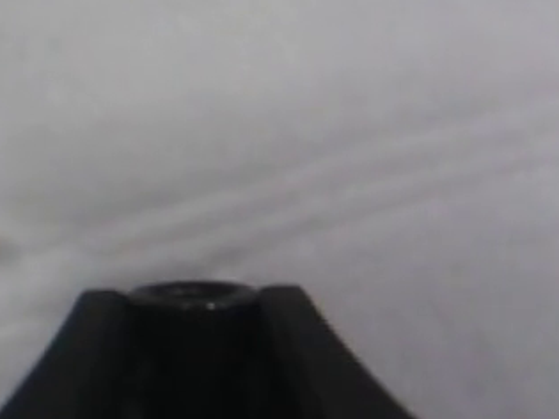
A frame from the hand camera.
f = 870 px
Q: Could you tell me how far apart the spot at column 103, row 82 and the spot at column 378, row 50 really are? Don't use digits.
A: Four centimetres
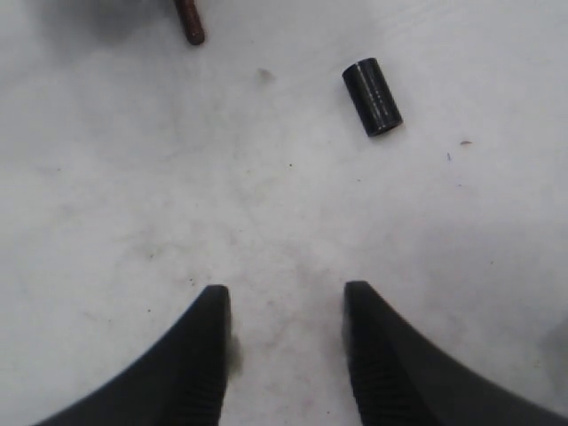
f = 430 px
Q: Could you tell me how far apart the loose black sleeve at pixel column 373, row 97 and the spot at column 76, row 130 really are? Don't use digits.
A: Sixteen centimetres
